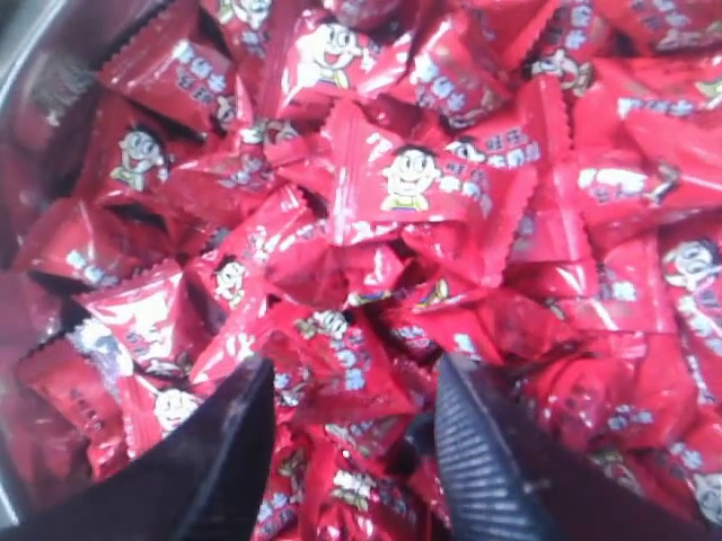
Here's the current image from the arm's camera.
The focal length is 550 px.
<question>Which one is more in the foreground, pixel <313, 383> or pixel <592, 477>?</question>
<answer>Pixel <592, 477>.</answer>
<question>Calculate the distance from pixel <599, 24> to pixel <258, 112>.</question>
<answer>Around 7.7 centimetres.</answer>
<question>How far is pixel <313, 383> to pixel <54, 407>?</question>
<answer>Around 7.7 centimetres.</answer>
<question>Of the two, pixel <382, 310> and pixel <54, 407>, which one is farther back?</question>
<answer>Pixel <54, 407>.</answer>
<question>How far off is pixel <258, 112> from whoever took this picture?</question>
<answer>Around 13.1 centimetres.</answer>
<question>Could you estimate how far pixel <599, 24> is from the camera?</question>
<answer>Around 11.9 centimetres.</answer>
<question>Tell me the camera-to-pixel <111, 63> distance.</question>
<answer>Around 13.2 centimetres.</answer>
